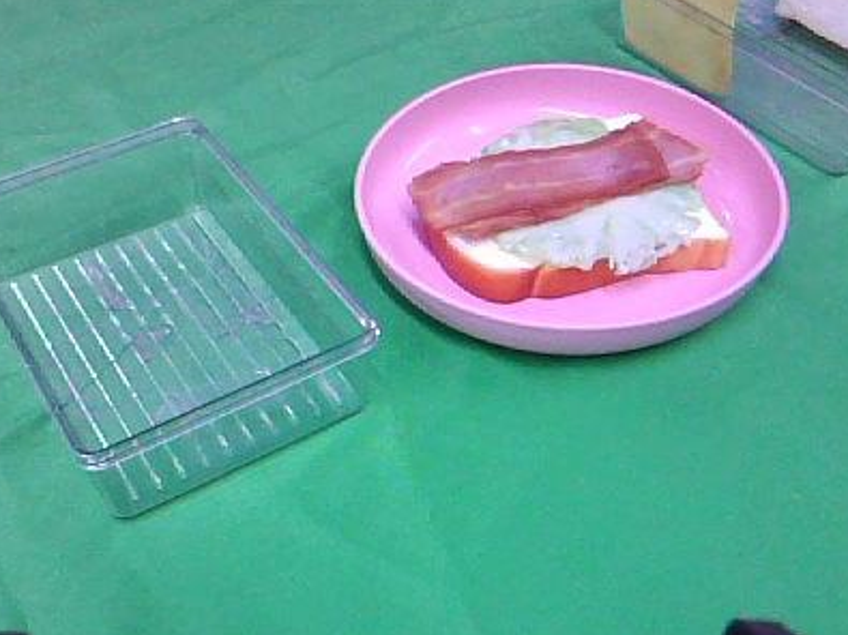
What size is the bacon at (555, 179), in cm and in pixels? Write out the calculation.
True size ≈ 14.8 cm
Edge pixels: (420, 210), (698, 148)
Size in the image = sqrt((698 - 420)^2 + (210 - 148)^2) = 285 px
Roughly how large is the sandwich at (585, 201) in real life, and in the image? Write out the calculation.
True size ≈ 13.8 cm
Edge pixels: (423, 233), (695, 181)
Size in the image = sqrt((695 - 423)^2 + (233 - 181)^2) = 277 px
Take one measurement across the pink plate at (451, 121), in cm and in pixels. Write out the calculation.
True size ≈ 20.7 cm
Edge pixels: (357, 209), (786, 209)
Size in the image = 786 - 357 = 429 px
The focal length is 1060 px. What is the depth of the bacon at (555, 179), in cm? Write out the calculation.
Distance from the camera = focal length * true size / size in the image = 1060 * 14.8 / 285 = 55.0 cm
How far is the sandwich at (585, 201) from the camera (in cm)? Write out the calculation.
Distance from the camera = focal length * true size / size in the image = 1060 * 13.8 / 277 = 52.8 cm
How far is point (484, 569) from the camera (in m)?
0.419
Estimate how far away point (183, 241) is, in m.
0.555
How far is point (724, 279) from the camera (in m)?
0.510
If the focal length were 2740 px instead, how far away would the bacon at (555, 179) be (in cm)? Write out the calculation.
Distance from the camera = focal length * true size / size in the image = 2740 * 14.8 / 285 = 142.3 cm
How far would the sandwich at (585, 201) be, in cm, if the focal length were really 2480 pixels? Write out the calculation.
Distance from the camera = focal length * true size / size in the image = 2480 * 13.8 / 277 = 123.6 cm
